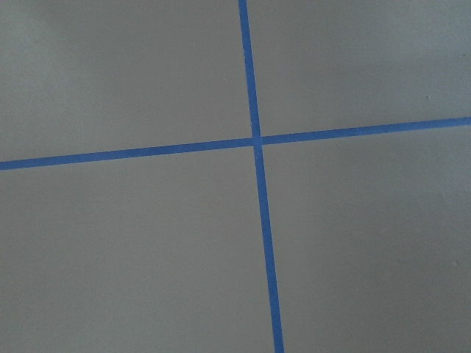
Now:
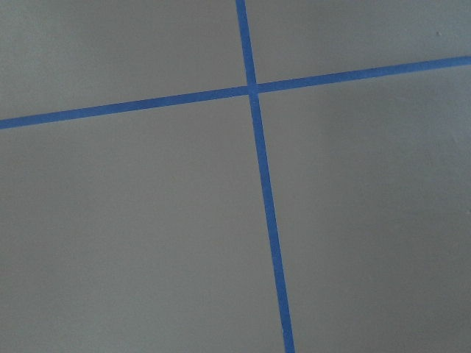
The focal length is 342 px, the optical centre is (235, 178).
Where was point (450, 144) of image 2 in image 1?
[438, 199]
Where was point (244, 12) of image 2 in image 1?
[252, 71]
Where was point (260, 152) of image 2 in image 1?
[261, 199]
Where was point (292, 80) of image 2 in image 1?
[293, 134]
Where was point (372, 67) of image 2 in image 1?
[367, 125]
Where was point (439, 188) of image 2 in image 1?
[428, 240]
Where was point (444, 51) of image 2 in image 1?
[433, 113]
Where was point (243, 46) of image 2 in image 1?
[249, 102]
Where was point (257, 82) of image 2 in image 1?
[262, 135]
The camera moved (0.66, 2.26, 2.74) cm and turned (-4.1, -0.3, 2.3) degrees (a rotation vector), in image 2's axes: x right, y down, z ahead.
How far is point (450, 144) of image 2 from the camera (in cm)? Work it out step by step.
Same point in image 1: (438, 199)
Lens distortion: small
Without the rotation = (438, 199) rotated by (4.1, 0.3, -2.3) degrees = (440, 166)
Shift in y = 166 - 144 = 22 px
Pixels from centre = 166 - 178 = -12 px
Depth = (focal length * move down - pixels from centre * move ahead) / shift = (342 * 2.26 - (-12) * 2.74) / 22 = (772.92 - (-32.88)) / 22 = 805.8 / 22 = 36.6 cm
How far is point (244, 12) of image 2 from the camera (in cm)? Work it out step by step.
Same point in image 1: (252, 71)
Lens distortion: small
Without the rotation = (252, 71) rotated by (4.1, 0.3, -2.3) degrees = (249, 43)
Shift in y = 43 - 12 = 31 px
Pixels from centre = 43 - 178 = -135 px
Depth = (focal length * move down - pixels from centre * move ahead) / shift = (342 * 2.26 - (-135) * 2.74) / 31 = (772.92 - (-369.9)) / 31 = 1142.82 / 31 = 36.9 cm
